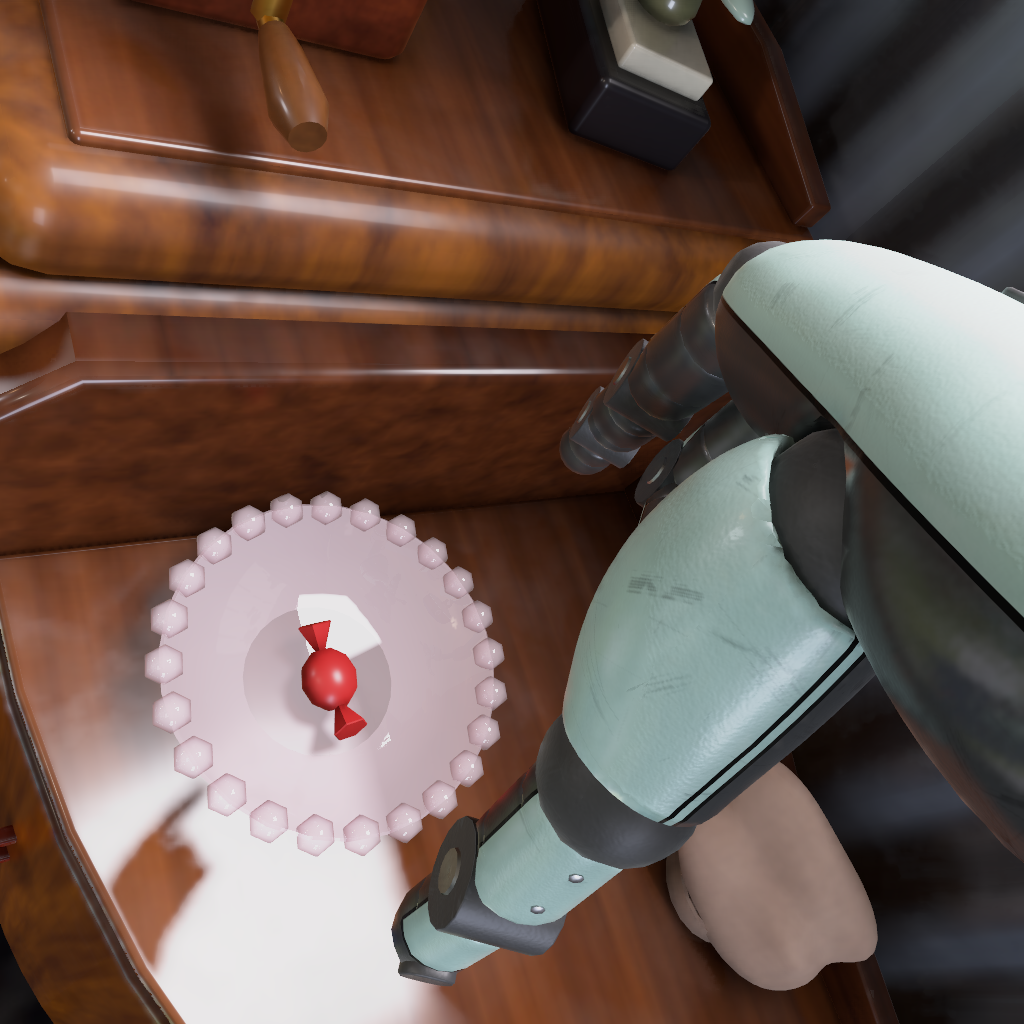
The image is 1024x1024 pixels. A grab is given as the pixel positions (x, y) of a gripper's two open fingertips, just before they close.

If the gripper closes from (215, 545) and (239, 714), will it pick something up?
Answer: No

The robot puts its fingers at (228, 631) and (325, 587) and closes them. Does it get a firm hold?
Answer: No

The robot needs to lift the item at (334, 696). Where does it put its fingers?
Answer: [[280, 714], [360, 663]]

